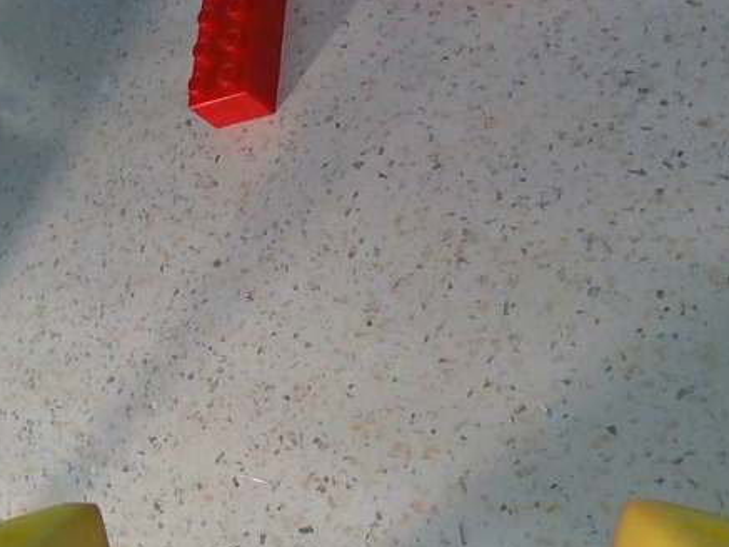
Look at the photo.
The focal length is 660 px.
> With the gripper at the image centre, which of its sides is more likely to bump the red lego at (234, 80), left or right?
left
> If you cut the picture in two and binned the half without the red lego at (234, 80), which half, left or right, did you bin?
right
